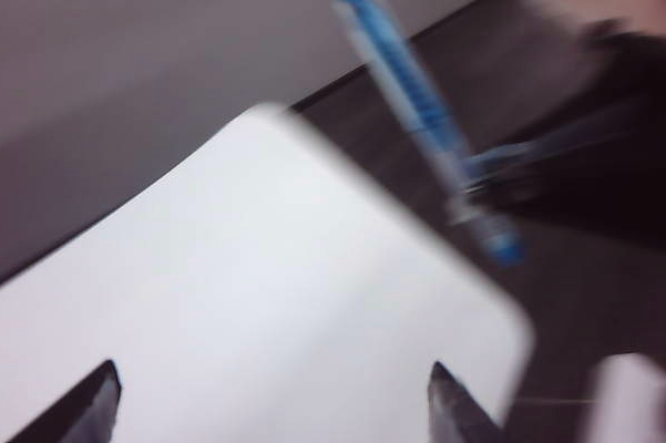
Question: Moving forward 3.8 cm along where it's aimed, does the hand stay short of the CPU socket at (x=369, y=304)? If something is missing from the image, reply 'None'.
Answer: None

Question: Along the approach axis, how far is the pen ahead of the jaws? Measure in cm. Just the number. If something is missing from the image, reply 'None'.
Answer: 9.4

